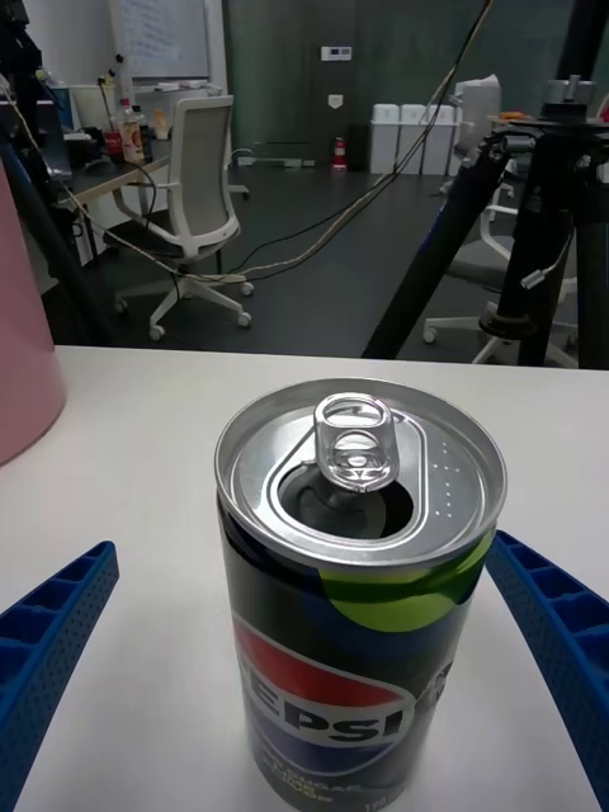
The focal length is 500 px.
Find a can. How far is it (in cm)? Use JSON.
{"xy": [359, 593], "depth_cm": 7.3}
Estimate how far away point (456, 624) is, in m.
0.089
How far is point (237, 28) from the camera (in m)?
5.606
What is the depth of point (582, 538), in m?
0.206
